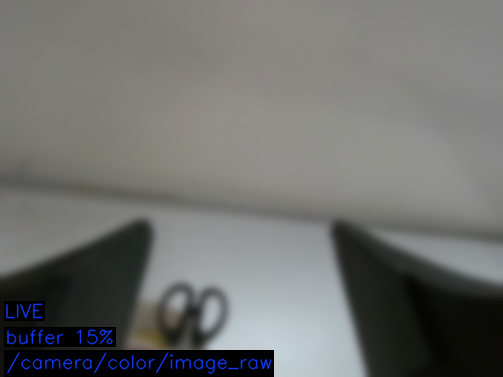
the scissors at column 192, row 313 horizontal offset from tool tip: Left by 2in.
